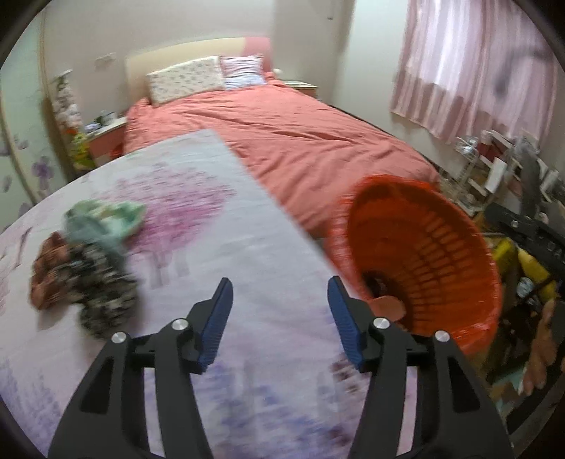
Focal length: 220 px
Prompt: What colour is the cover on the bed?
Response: The cover on the bed is orange-red.

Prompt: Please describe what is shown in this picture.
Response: The picture shows a room in which a table with a purple-patterned white covering holds several crumpled fabric items and a round basin, with gripper fingers in the foreground and a bed in the background.

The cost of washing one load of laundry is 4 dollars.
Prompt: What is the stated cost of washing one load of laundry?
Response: 4 dollars

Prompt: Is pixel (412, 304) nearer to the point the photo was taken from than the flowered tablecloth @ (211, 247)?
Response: no

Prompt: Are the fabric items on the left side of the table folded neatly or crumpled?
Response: Crumpled

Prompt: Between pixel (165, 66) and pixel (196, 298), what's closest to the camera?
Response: I'd say pixel (196, 298).

